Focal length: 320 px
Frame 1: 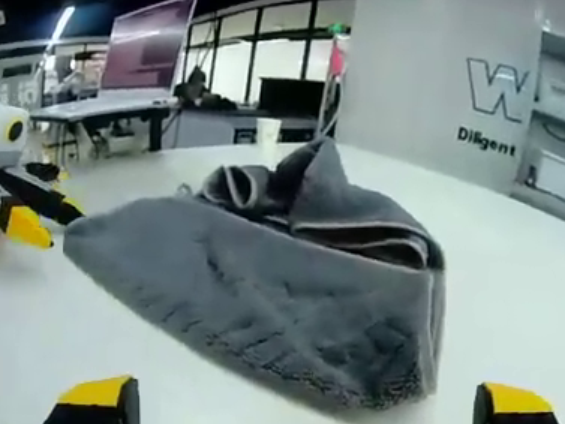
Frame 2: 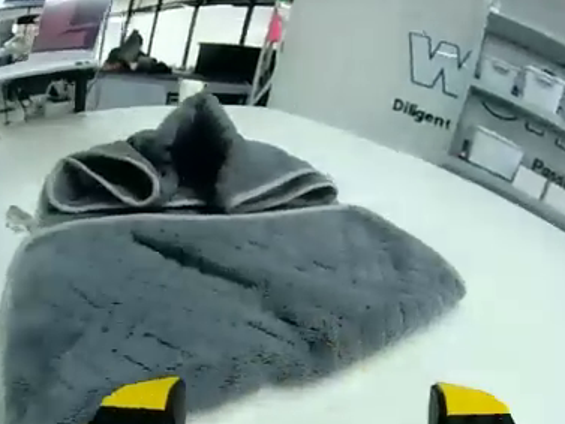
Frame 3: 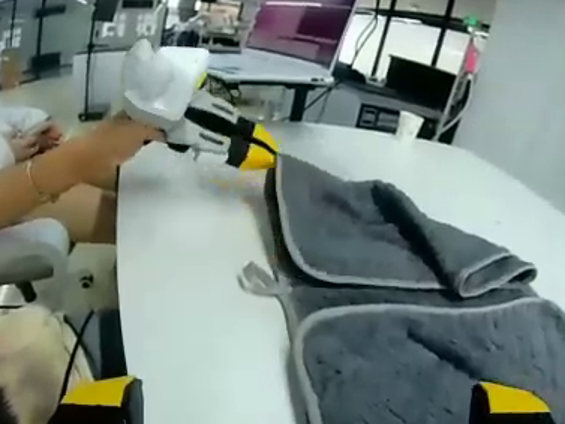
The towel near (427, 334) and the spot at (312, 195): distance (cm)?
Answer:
Looks like 19.6 centimeters.
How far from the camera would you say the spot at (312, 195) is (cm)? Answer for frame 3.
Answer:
35.7 centimeters.
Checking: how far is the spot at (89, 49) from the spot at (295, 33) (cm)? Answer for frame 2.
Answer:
I get 244.2 centimeters.
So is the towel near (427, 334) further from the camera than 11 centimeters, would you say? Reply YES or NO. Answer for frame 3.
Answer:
YES
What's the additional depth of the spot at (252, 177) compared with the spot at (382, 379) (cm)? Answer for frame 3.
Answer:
It's 26.3 centimeters farther away.
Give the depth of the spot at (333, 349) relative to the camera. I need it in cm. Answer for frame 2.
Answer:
Its depth is about 16.1 centimeters.
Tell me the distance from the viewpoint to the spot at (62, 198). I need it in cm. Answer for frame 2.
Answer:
It's about 23.6 centimeters away.
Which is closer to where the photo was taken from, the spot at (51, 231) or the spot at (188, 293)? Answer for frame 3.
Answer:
Pretty sure it's the spot at (188, 293).
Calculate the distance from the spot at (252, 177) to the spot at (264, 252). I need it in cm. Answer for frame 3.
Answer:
Straight line: 16.8 centimeters.
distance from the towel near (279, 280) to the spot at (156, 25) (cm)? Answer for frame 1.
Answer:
Somewhere around 68.4 centimeters.
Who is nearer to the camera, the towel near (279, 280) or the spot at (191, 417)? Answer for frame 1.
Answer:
The spot at (191, 417), it seems.
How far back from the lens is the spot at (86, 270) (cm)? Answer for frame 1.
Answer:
Estimated at 24.0 centimeters.
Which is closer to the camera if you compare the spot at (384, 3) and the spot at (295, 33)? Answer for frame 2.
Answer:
The spot at (384, 3) is the nearer one.
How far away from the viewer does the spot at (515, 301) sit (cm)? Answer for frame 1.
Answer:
Approximately 26.6 centimeters.
